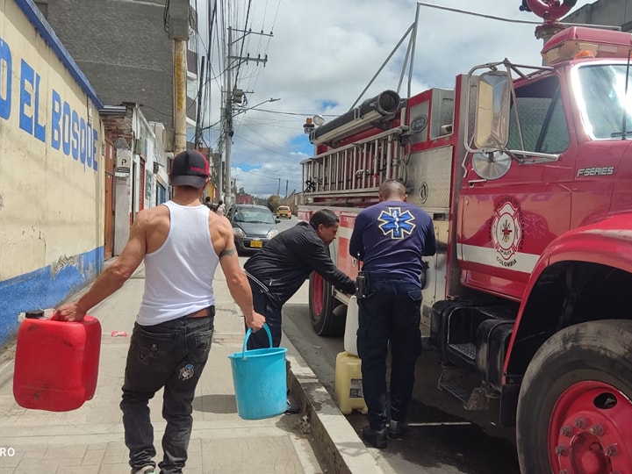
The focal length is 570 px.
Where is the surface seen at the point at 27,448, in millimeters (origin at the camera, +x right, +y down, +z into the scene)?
(-1785, 1309, 3601)

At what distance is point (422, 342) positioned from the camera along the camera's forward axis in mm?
4298

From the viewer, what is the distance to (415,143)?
15.8ft

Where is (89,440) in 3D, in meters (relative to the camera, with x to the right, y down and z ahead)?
(-1.47, 1.32, 3.77)

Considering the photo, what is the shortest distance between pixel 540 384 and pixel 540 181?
4.11 ft

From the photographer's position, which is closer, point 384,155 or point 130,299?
point 384,155

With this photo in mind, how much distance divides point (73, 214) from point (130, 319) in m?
2.09

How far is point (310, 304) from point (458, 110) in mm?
4309

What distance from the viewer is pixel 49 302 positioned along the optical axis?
7.15 m

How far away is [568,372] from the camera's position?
2.40 m

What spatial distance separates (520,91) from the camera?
3716mm

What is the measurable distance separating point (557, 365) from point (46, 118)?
6601 millimetres

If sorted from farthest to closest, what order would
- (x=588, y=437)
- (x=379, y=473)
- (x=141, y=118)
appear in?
(x=141, y=118) → (x=379, y=473) → (x=588, y=437)

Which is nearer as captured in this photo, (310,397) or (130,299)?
(310,397)

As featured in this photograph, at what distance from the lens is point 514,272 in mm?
3460

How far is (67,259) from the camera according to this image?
26.8 feet

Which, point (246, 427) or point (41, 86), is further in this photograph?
point (41, 86)

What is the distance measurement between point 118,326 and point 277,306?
10.8 ft

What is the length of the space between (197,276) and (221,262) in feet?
0.54

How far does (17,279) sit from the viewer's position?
231 inches

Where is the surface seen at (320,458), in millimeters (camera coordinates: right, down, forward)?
(33, 1441, 3708)

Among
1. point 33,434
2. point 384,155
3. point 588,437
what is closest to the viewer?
point 588,437

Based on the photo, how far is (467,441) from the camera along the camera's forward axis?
13.6 ft
